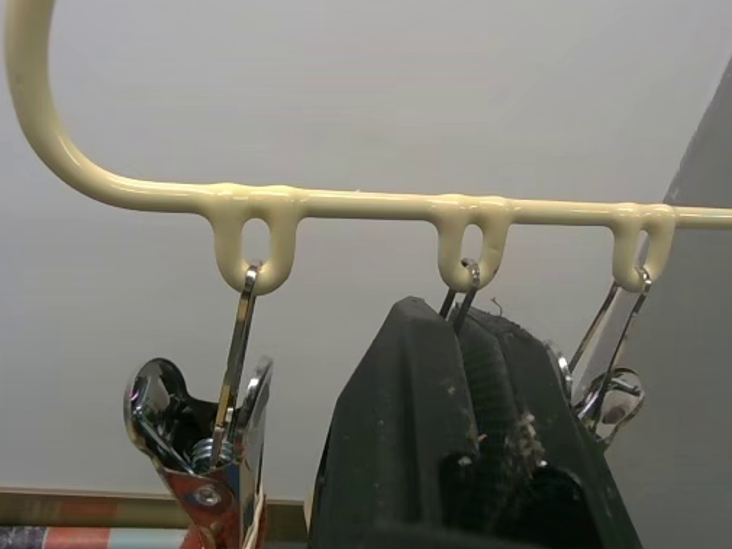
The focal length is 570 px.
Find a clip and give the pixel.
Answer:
(467, 303)

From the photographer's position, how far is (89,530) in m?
0.827

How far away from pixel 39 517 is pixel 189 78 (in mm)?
658

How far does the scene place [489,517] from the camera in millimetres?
62

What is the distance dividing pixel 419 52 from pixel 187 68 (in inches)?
9.97

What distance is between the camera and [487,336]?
0.087m

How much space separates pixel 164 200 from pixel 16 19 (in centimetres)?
3.9

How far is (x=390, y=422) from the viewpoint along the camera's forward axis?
2.65 inches

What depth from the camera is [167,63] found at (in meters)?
0.617

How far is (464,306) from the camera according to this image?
0.104 metres

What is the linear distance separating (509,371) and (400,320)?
20 mm

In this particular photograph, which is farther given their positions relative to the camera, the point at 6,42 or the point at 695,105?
the point at 695,105

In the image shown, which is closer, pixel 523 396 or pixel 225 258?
pixel 523 396

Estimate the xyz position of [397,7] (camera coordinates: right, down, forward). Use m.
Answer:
(0.034, -0.287, 0.625)

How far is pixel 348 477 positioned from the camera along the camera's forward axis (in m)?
0.065

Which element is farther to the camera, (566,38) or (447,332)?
(566,38)

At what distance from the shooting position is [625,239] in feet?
0.406

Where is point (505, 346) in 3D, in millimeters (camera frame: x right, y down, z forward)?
(20, 10, 82)
